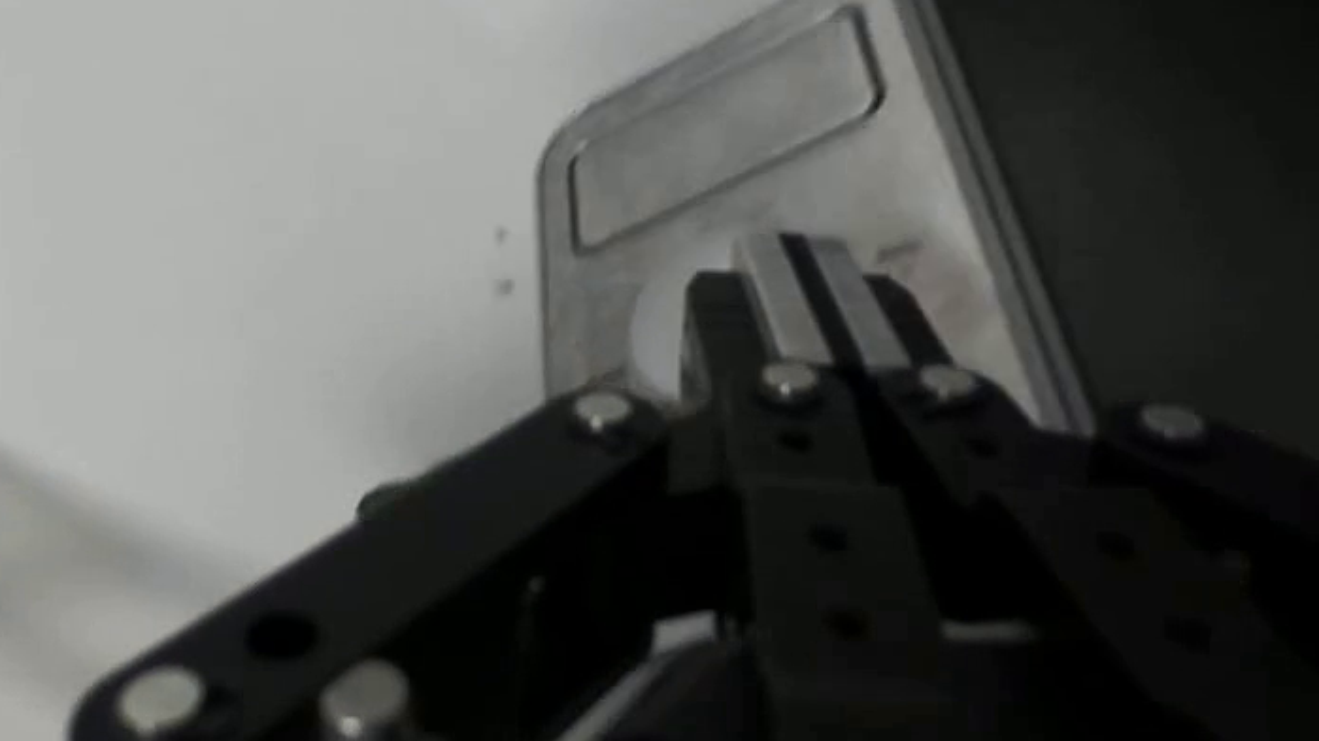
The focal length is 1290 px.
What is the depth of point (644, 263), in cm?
22.2
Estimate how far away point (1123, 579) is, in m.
0.093
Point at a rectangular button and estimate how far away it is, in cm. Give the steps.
Position in the image: (727, 129)
Edge pixels: (570, 213), (873, 52)
Apparent size = sqrt((873 - 570)^2 + (213 - 52)^2) = 343 px
Physical size: about 6.1 cm
Distance from the camera = focal length * physical size / apparent size = 1290 * 6.1 / 343 = 22.9 cm
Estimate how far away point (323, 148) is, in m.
0.288
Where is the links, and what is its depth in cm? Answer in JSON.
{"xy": [393, 553], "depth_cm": 10.3}
